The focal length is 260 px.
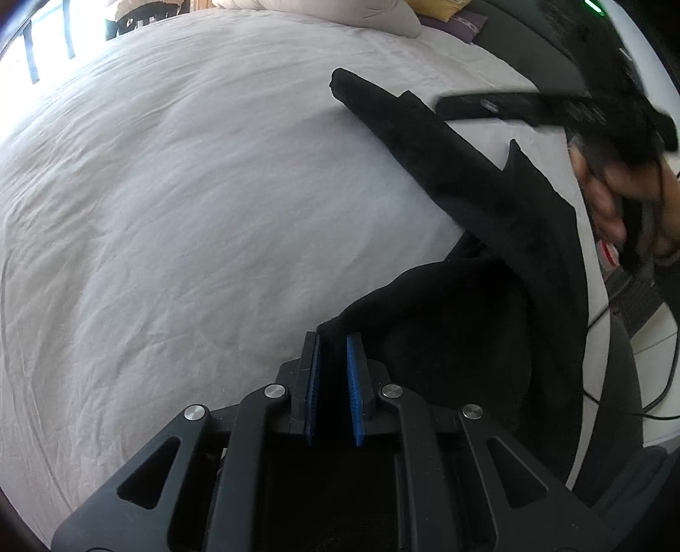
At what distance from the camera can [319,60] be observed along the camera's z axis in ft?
1.19

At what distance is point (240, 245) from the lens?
16.3 centimetres

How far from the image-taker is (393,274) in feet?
0.59

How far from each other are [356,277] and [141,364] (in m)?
0.15

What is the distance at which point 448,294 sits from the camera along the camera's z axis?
15.9 cm

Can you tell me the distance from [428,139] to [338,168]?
9.4 cm

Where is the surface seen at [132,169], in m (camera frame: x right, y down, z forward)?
(-0.185, -0.097, 0.172)

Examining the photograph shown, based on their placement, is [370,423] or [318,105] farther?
[318,105]

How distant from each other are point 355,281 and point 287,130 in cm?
17.3

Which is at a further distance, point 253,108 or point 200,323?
point 253,108

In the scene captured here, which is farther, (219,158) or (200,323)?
(219,158)

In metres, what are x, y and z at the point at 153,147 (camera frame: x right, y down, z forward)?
(-0.177, -0.126, 0.189)

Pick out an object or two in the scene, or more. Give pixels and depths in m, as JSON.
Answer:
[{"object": "black pants", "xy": [489, 200], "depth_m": 0.212}, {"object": "white sheet", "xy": [191, 191], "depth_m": 0.174}]

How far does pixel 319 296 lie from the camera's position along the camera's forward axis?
0.525 ft

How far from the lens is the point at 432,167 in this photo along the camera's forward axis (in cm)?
22.3

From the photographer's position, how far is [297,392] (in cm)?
7.7

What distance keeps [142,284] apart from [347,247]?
0.14 m

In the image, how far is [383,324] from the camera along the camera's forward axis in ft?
0.46
